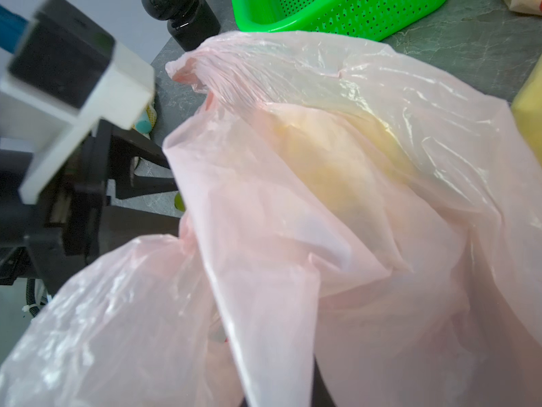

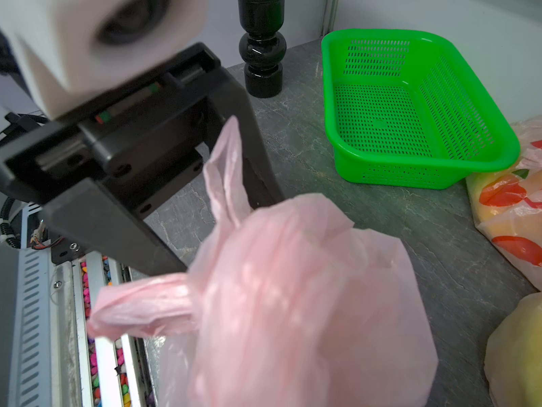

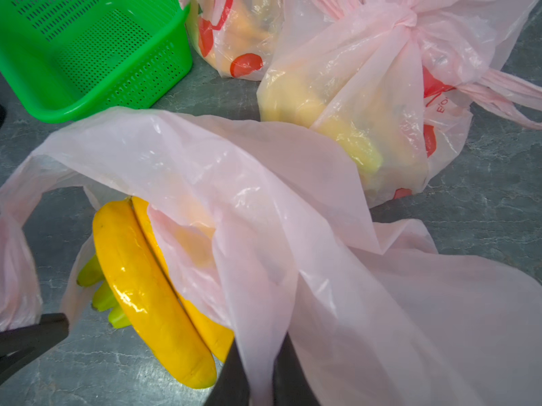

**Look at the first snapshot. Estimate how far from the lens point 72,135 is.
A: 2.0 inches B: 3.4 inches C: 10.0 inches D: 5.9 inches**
B

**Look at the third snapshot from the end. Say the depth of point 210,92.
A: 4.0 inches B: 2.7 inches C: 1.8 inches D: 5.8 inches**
D

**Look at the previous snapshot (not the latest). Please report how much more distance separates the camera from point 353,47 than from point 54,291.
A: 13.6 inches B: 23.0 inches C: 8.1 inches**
C

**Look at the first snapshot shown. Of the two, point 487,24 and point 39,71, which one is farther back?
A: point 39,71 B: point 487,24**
B

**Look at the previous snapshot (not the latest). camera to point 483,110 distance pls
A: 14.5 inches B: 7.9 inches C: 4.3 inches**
A

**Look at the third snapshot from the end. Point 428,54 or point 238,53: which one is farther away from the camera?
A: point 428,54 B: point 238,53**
A

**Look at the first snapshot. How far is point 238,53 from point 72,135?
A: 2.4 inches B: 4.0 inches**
B

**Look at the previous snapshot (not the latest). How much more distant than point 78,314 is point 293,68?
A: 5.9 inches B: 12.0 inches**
B

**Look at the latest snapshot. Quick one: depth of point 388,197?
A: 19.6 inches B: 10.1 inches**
B

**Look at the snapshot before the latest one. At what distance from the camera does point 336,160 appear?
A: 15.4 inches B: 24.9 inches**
A

